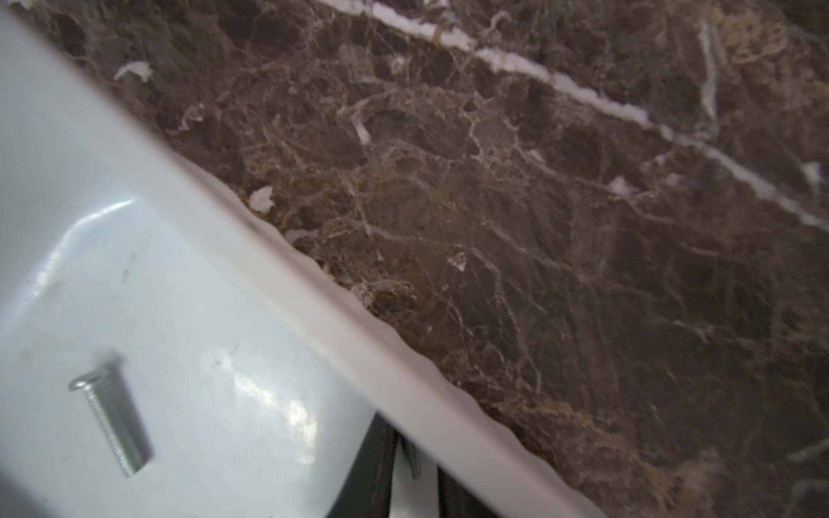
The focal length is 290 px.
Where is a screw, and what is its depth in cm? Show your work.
Position in the image: (96, 382)
Opposite edges: (86, 373), (144, 464)
Size in pixels = sqrt((144 - 86)^2 + (464 - 373)^2) = 108 px
Physical size ≈ 3.4 cm
Depth = focal length * physical size / size in pixels = 290 * 3.4 / 108 = 9.1 cm
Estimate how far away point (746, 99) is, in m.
0.11
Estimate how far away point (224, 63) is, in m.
0.10
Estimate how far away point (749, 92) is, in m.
0.11
